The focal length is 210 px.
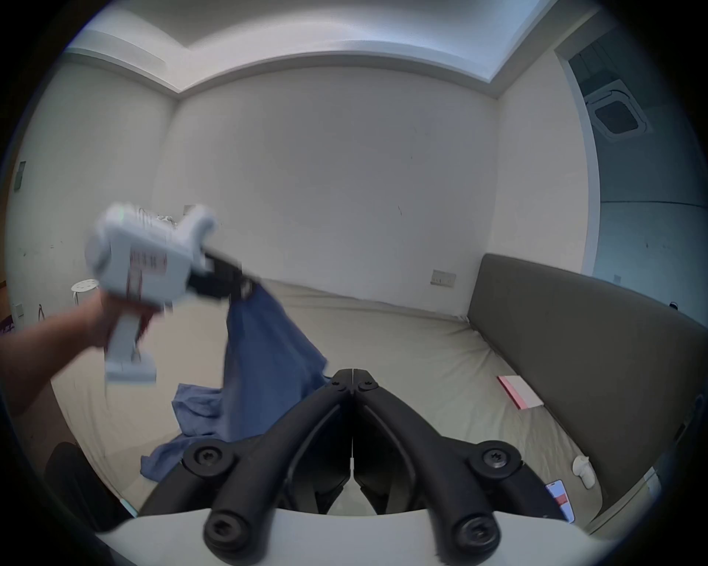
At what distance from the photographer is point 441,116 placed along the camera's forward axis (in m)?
1.11

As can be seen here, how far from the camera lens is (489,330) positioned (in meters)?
1.03

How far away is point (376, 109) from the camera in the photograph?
115.0 cm

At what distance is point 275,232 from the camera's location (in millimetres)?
1412

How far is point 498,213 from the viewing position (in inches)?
46.04

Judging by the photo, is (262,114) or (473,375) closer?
(473,375)

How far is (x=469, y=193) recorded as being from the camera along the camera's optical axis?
1.22 meters

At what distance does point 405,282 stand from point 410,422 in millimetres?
1385

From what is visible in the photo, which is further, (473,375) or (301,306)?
(301,306)

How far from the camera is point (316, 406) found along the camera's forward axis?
0.244ft

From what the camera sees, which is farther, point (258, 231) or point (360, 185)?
point (258, 231)

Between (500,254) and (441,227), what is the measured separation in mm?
435

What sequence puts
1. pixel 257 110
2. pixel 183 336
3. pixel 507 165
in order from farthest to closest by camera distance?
pixel 257 110, pixel 507 165, pixel 183 336

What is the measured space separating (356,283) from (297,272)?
43.4cm

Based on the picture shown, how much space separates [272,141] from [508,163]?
1.71 m

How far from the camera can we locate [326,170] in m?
1.29

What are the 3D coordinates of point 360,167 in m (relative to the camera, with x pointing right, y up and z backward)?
(0.039, 0.779, -1.264)

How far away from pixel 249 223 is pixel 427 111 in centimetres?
157.6

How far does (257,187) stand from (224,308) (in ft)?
3.15

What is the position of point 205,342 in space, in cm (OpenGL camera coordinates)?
(-54.7, -21.7, -62.1)

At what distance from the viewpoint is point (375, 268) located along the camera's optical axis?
140.4cm

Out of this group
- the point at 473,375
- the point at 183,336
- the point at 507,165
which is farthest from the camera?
the point at 507,165

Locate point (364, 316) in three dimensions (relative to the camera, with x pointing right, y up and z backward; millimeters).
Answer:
(60, -187, -1162)
